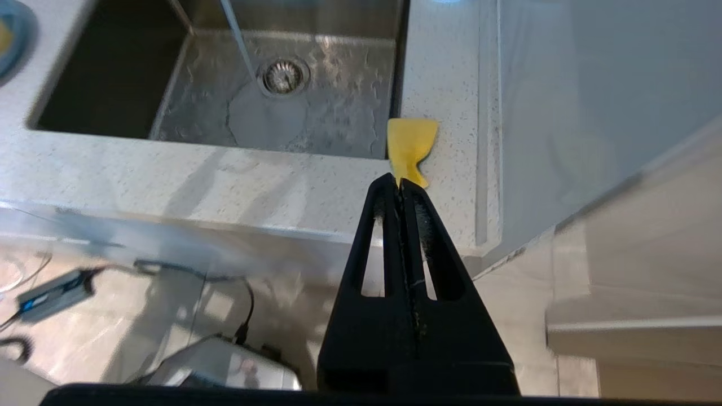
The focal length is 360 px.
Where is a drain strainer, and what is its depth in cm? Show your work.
Location: (284, 74)
Edges: (263, 87), (306, 66)
Size in the image = √((306 − 263)² + (87 − 66)²) = 48 px
Actual size ≈ 10.3 cm
Distance from the camera = focal length × actual size / size in the image = 360 × 10.3 / 48 = 77.3 cm
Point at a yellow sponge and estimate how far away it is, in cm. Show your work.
Location: (412, 131)
Edges: (388, 148), (428, 153)
Size in the image = √((428 − 388)² + (153 − 148)²) = 40 px
Actual size ≈ 5.0 cm
Distance from the camera = focal length × actual size / size in the image = 360 × 5.0 / 40 = 45.0 cm
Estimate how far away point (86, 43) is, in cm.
56.3
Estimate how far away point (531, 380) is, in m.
1.10
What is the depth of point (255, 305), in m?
1.18
